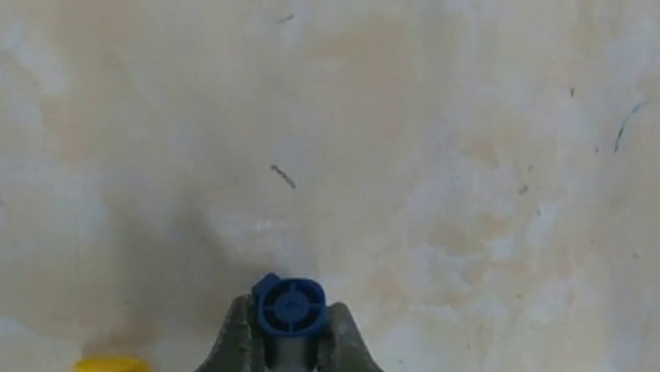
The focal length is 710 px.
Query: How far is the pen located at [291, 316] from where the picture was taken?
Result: About 12.0 centimetres.
